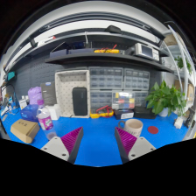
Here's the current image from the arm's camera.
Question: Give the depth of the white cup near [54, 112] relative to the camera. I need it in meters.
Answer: Its depth is about 0.490 meters.

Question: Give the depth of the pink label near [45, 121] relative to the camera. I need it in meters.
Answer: Its depth is about 0.230 meters.

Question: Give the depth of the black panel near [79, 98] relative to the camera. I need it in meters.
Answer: Its depth is about 0.522 meters.

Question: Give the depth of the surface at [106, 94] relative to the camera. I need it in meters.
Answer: Its depth is about 0.620 meters.

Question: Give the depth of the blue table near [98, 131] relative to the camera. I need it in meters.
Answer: Its depth is about 0.416 meters.

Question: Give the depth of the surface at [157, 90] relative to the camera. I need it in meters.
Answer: Its depth is about 0.450 meters.

